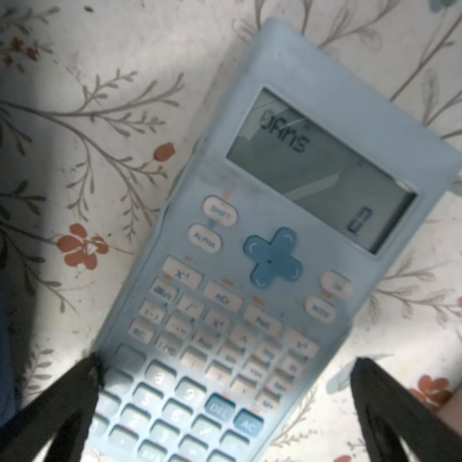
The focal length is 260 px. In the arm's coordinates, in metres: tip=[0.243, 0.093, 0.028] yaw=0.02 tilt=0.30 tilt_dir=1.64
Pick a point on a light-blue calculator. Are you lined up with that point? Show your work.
Light-blue calculator: at (312, 183)
Spot straight below the gripper: (227, 368)
Offset right in the picture: about 0.028 m
Offset up in the picture: about 0.063 m
Picture right, in the arm's axes = (cos(yaw), sin(yaw)) = (cos(0.02), sin(0.02)) = (1.000, 0.020)
Picture up, in the arm's axes = (-sin(yaw), cos(yaw)) = (-0.020, 1.000)
Move = offset right * picture right + offset up * picture up = 0.028 * (1.000, 0.020) + 0.063 * (-0.020, 1.000) = (0.027, 0.064) m
Goal = tip + move = (0.243, 0.093) + (0.027, 0.064) = (0.270, 0.157) m
Distance to move = sqrt(0.027^2 + 0.064^2) = 0.069 m
Lined up (within 0.02 m)? 0.069 >= 0.02, so no
